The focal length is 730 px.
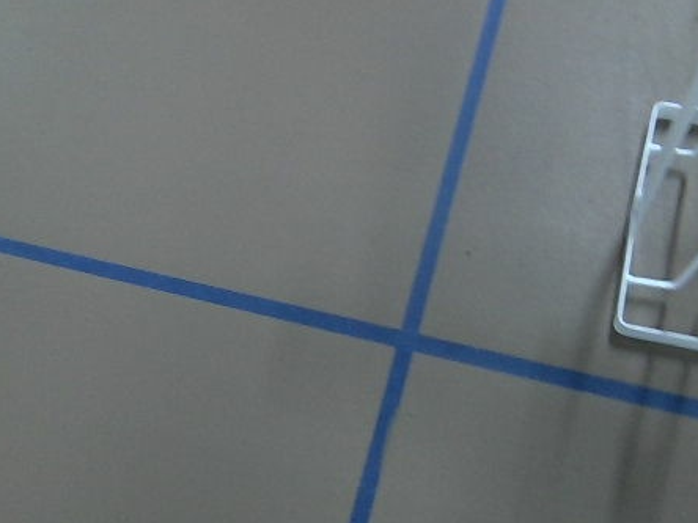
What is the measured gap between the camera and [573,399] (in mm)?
369

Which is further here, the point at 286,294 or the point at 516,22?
the point at 516,22

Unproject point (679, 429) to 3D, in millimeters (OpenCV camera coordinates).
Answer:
(164, 84, 355)

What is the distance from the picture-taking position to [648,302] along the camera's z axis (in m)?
0.378

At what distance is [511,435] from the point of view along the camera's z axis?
1.206ft

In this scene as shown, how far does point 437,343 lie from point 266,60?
0.218 meters

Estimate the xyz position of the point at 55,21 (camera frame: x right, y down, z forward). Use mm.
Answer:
(-204, -167, 515)

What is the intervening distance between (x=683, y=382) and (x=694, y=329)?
29 mm

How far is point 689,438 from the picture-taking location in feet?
1.158

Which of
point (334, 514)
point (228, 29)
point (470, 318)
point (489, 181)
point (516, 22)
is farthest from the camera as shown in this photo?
point (228, 29)

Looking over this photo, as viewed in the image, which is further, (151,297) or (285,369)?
(151,297)

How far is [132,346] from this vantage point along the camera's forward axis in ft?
1.377

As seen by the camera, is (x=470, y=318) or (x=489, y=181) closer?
(x=470, y=318)

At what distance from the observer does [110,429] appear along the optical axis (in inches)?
15.91

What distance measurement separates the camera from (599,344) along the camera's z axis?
1.233 ft

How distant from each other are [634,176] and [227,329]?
24.5 cm

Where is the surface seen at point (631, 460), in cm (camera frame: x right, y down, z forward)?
(13.9, 9.9, 35.4)

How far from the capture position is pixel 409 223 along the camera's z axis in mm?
418

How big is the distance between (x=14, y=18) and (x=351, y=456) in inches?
15.34

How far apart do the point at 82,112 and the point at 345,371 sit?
0.821ft

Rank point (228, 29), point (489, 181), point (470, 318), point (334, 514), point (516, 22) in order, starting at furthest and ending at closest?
point (228, 29) > point (516, 22) > point (489, 181) > point (470, 318) > point (334, 514)

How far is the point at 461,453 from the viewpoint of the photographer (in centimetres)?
36.9

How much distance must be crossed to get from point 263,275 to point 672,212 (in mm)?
229
